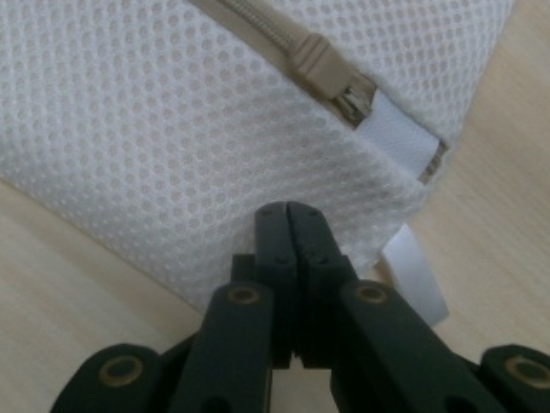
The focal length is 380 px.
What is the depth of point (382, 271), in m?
0.120
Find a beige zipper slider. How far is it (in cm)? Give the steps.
Location: (320, 65)
Edge pixels: (297, 42), (366, 115)
Size in the image = √((366 − 297)² + (115 − 42)²) = 100 px
Physical size ≈ 3.2 cm
Distance from the camera = focal length × physical size ÷ size in the image = 380 × 3.2 ÷ 100 = 12.2 cm
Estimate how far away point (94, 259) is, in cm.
12.2
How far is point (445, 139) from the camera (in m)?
0.128
